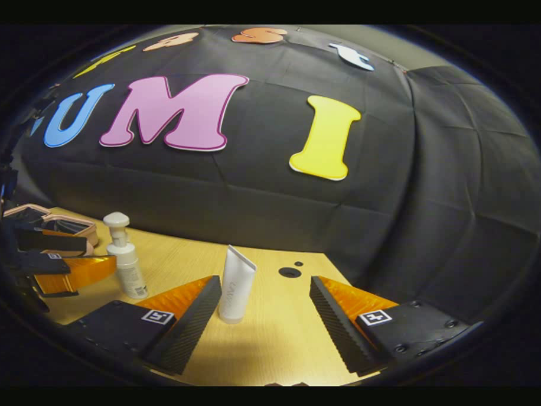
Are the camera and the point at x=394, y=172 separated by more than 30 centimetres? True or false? True.
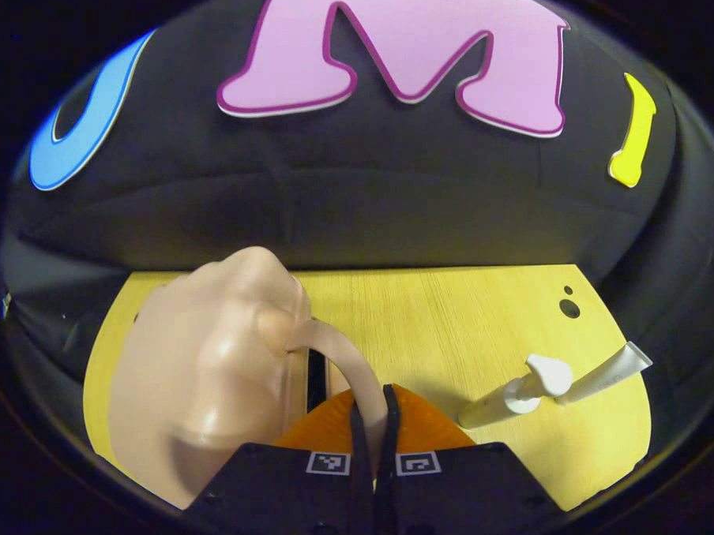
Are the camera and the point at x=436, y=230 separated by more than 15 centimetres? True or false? True.
